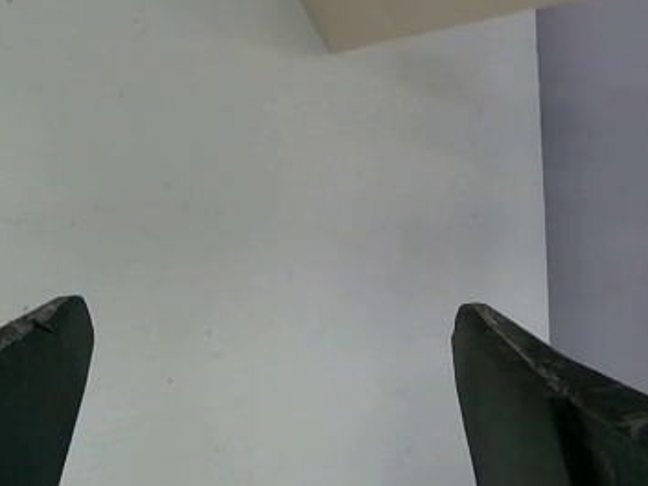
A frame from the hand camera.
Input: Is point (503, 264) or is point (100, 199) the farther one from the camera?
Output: point (503, 264)
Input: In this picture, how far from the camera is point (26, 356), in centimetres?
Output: 11.5
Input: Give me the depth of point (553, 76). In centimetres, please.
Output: 89.8
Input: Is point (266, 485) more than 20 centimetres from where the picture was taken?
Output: Yep.
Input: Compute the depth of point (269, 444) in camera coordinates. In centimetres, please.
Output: 44.7
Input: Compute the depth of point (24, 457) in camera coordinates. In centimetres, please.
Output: 11.4
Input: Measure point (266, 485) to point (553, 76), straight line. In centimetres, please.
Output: 65.7
